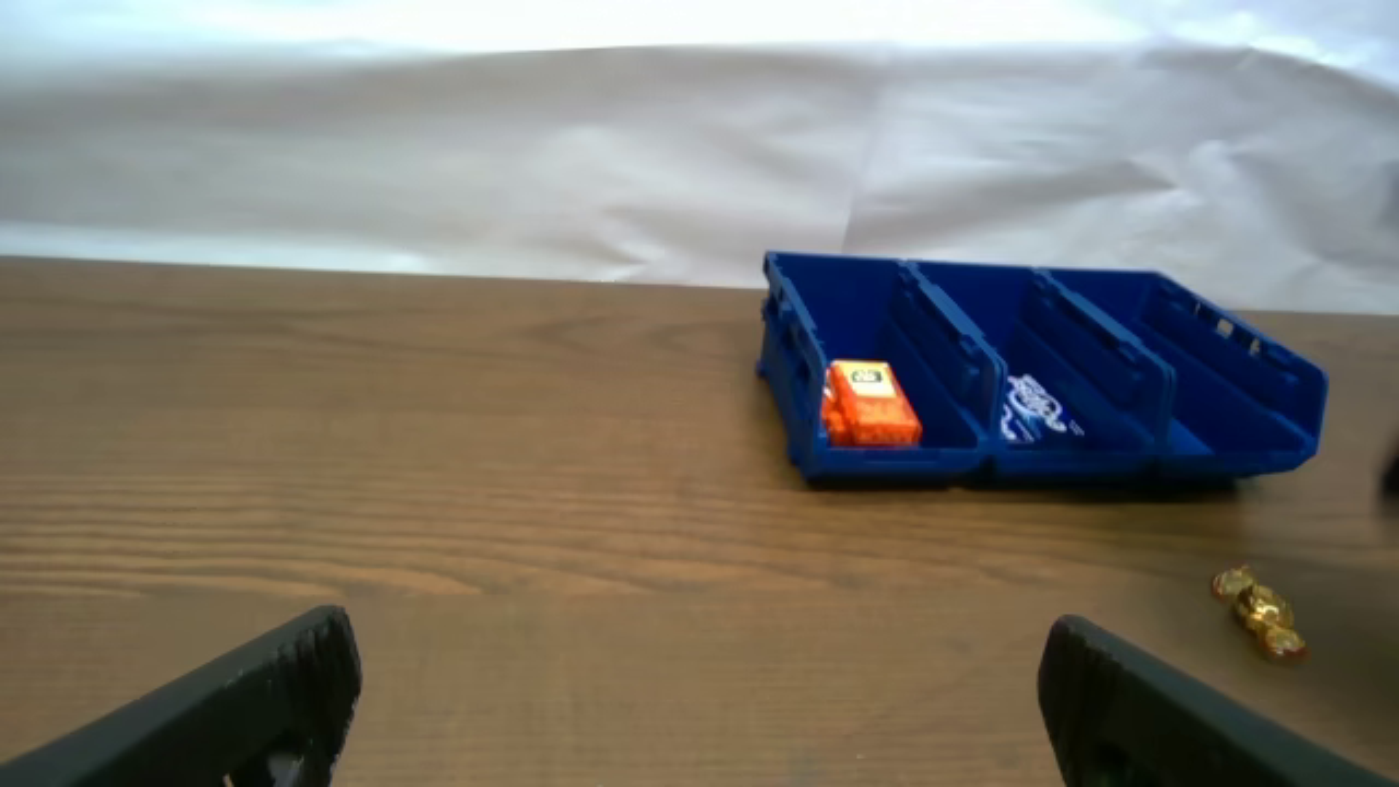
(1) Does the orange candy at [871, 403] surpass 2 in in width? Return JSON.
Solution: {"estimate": false}
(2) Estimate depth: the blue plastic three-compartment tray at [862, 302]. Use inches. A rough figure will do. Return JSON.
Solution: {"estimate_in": 20}
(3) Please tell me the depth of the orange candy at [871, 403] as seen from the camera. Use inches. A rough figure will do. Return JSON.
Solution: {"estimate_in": 15}
